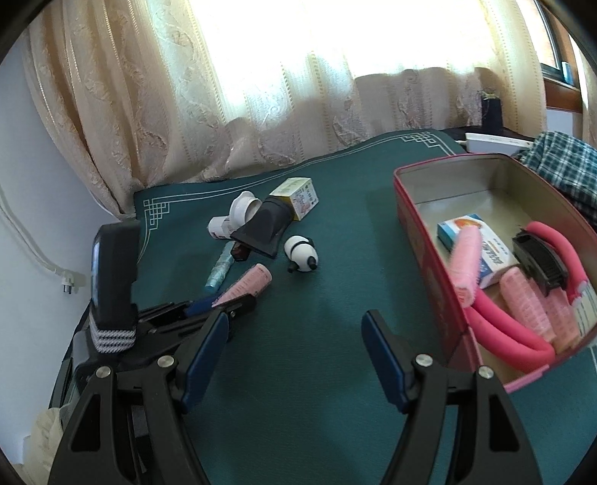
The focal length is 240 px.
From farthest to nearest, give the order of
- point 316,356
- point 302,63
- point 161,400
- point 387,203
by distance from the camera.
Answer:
point 302,63, point 387,203, point 316,356, point 161,400

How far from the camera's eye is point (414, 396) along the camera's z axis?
0.06 metres

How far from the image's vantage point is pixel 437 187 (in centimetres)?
25.5

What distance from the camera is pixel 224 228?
35.6cm

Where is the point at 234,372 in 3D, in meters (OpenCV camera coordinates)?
(-0.060, 0.122, 0.189)

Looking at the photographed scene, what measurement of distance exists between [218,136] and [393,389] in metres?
0.54

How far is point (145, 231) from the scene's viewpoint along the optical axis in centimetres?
53.3

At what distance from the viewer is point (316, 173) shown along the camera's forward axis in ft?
1.49

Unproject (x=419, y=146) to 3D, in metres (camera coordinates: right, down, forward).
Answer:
(0.237, -0.190, 0.385)

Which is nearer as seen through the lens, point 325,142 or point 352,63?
point 352,63

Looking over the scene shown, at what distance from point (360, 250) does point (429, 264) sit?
9.7 cm

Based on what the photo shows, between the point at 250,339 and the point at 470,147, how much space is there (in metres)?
0.49

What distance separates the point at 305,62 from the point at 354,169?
0.24 meters

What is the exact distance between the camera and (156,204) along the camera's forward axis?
1.742ft

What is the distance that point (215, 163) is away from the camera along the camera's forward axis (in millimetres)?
514

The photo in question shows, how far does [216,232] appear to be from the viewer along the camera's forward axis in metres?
0.36

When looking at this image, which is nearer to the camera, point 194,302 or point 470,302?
point 470,302

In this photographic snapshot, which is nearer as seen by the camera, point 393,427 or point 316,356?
point 393,427

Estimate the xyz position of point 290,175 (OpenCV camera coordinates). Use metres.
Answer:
(-0.017, -0.146, 0.494)

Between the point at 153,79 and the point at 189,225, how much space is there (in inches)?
13.91

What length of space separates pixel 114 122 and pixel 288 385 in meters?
0.57

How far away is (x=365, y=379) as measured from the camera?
0.15m

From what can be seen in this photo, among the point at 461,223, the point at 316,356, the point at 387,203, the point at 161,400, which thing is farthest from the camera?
the point at 387,203
